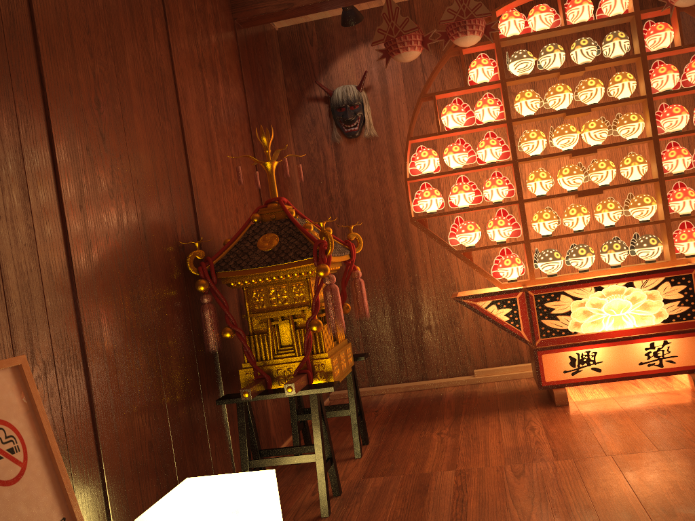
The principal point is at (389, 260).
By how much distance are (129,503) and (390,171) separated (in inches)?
106

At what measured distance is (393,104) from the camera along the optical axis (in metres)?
3.97

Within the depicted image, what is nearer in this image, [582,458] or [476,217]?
[582,458]

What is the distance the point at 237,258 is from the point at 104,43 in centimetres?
88

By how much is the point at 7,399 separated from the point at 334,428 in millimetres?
2131

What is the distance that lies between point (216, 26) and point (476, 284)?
2.17 meters

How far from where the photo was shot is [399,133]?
397 centimetres

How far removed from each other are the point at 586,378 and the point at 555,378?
0.16 metres

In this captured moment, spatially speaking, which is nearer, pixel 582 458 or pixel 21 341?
pixel 21 341

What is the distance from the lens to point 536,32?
3222 millimetres

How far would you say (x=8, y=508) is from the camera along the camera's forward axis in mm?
1226

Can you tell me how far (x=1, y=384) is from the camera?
4.31 feet

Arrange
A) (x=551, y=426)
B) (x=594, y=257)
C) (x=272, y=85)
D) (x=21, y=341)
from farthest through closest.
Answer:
(x=272, y=85), (x=594, y=257), (x=551, y=426), (x=21, y=341)

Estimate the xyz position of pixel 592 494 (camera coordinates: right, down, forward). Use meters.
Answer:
(0.68, 0.78, 2.00)

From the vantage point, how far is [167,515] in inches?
60.1

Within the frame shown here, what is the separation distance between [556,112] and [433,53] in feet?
3.58

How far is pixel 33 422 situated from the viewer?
1353 millimetres

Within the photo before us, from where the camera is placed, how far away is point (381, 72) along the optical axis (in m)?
3.98

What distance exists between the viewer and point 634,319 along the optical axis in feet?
10.1

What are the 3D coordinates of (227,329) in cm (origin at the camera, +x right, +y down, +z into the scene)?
(-63, 27, 233)

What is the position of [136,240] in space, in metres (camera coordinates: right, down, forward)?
(-0.85, -0.07, 2.03)

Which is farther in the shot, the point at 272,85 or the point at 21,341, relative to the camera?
the point at 272,85

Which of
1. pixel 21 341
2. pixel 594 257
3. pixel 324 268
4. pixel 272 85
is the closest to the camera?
pixel 21 341
